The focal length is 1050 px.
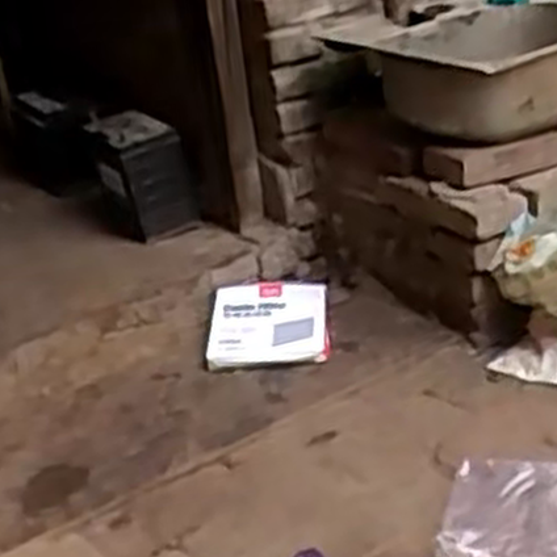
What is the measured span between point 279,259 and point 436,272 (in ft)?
1.089

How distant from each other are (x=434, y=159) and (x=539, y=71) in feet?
0.721

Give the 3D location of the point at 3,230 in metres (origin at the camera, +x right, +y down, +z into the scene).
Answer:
(-0.575, -0.099, 2.304)

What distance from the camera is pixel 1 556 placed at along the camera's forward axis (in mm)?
1406

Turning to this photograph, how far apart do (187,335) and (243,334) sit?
111 millimetres

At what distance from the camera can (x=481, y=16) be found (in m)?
1.847

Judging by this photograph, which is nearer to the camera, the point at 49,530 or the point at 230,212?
the point at 49,530

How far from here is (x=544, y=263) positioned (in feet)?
5.040

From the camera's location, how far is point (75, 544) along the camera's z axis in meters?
1.432

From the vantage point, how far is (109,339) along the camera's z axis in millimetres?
1819

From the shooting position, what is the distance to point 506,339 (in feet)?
5.433

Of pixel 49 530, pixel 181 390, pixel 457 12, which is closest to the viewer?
pixel 49 530

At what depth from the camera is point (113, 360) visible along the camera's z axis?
5.903ft

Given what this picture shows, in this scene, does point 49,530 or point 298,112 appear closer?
point 49,530

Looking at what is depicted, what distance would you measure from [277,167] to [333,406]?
0.480m

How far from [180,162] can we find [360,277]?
38.7 cm

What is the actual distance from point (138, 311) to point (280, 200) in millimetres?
328

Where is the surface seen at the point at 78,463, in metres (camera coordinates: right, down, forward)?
(-0.294, 0.274, 1.590)

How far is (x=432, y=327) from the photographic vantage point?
1728 millimetres

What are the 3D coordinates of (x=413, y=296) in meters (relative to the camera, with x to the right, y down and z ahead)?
(0.229, 0.030, 1.780)

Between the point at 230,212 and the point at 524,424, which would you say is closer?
the point at 524,424

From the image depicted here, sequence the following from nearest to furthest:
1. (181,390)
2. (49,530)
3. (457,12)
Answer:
1. (49,530)
2. (181,390)
3. (457,12)

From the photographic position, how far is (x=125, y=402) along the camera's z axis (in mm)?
1702
